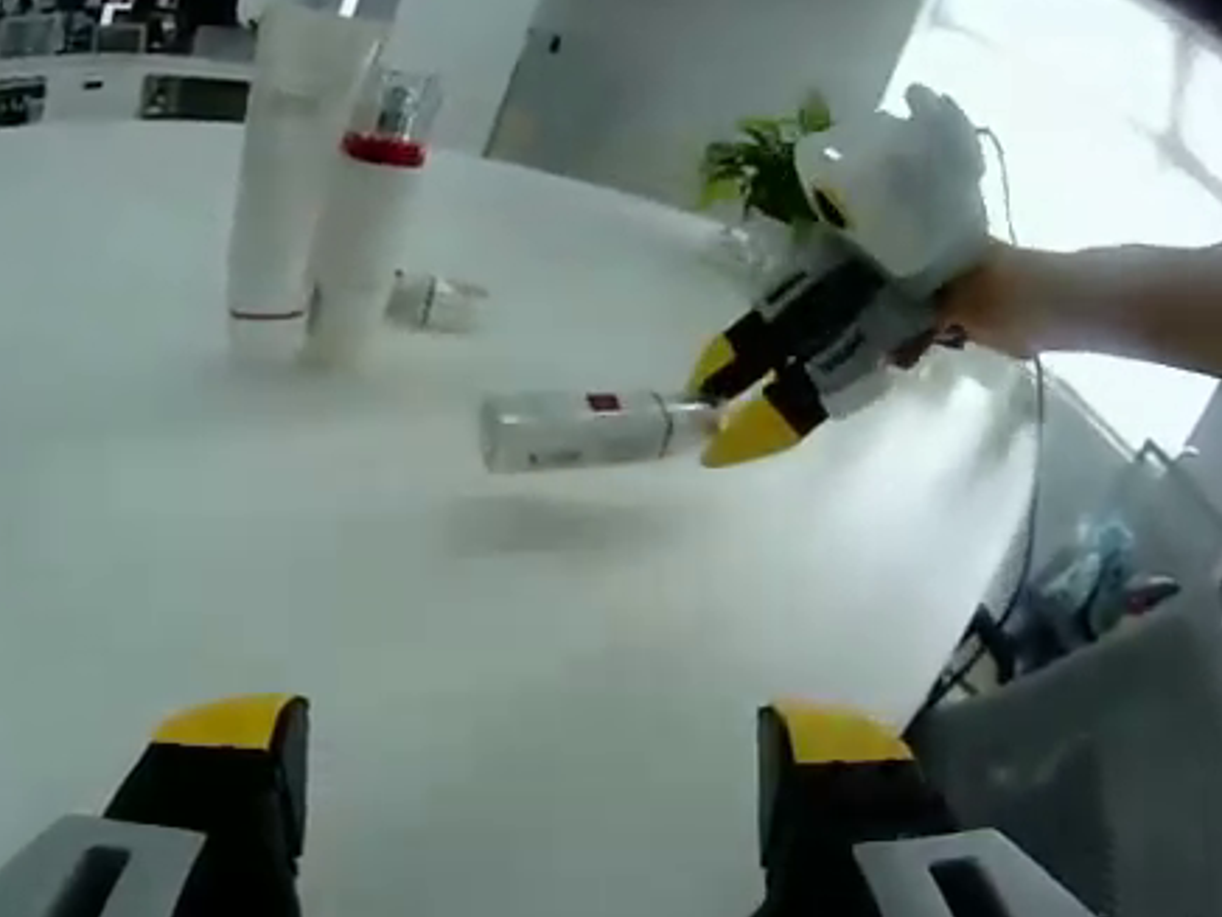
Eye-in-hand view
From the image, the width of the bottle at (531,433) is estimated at 31 mm.
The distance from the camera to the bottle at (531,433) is 246 mm.
